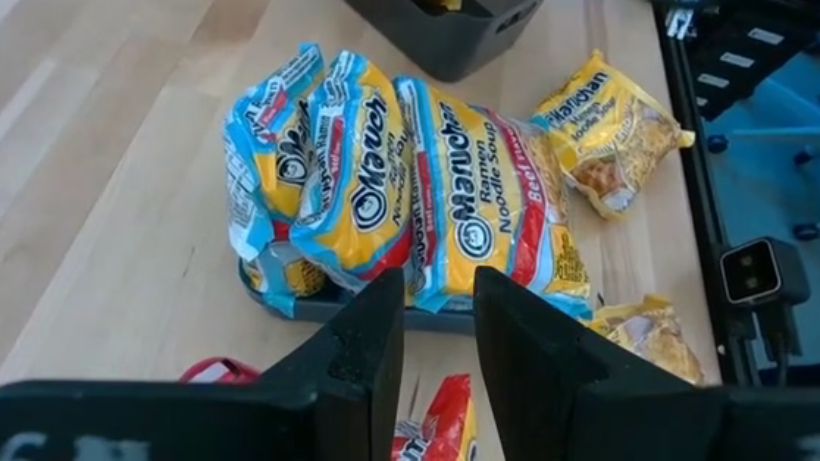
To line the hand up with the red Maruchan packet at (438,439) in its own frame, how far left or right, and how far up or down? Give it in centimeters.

Right 0.6 centimeters, then down 7.8 centimeters

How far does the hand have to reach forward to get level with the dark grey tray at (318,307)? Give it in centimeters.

13.6 centimeters

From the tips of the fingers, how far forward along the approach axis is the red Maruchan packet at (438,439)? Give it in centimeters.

2.9 centimeters

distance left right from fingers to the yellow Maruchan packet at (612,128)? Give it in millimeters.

Right 177 millimeters

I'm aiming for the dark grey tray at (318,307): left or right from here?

Left

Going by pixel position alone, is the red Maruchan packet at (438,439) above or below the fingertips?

Below

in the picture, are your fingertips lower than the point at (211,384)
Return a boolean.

False

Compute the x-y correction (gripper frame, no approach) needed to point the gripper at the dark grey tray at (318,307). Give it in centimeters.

Left 5.3 centimeters, then down 9.3 centimeters

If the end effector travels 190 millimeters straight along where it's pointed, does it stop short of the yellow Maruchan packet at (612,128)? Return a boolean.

True

